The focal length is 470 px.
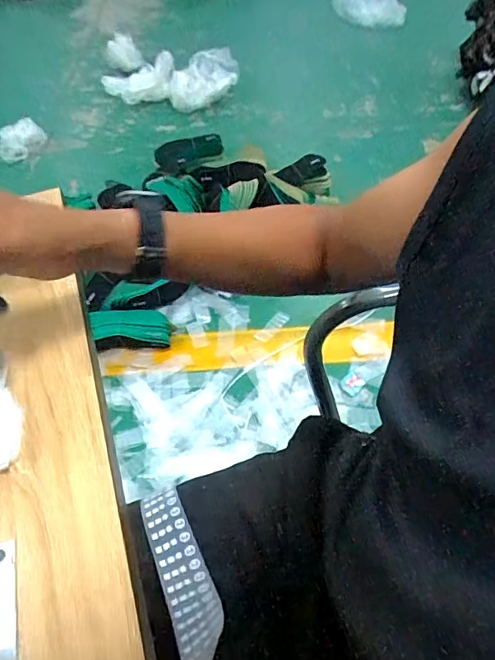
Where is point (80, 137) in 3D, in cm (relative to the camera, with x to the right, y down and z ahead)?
(-59.1, -67.8, 167.3)

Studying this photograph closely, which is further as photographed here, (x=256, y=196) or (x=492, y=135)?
(x=256, y=196)

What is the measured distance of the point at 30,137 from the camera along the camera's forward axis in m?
1.611

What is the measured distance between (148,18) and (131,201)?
43.78 inches

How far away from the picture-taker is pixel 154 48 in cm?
182.3

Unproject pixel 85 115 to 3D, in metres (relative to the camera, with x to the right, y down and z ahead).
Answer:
(-0.621, -0.824, 1.823)

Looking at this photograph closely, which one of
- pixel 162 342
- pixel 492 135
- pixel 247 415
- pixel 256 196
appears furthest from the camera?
pixel 256 196

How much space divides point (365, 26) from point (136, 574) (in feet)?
9.384

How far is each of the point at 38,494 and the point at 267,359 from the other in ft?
3.098

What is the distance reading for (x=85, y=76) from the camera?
1806 millimetres

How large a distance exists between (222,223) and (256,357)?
0.875 metres

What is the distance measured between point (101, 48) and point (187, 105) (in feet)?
1.517

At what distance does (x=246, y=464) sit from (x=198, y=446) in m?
0.573

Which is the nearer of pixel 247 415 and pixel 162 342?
pixel 247 415

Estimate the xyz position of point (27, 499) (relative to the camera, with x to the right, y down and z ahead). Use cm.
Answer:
(-14.7, 11.3, 31.6)

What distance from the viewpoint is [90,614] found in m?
0.273

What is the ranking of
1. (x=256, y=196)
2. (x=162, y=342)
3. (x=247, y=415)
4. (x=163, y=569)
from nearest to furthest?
(x=163, y=569)
(x=247, y=415)
(x=162, y=342)
(x=256, y=196)

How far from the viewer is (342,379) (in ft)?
3.919

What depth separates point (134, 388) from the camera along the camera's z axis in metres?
1.203

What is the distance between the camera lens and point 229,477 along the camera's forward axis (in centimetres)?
54.4

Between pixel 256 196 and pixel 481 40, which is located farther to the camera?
pixel 481 40

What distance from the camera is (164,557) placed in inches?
18.59

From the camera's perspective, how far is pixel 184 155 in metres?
1.559
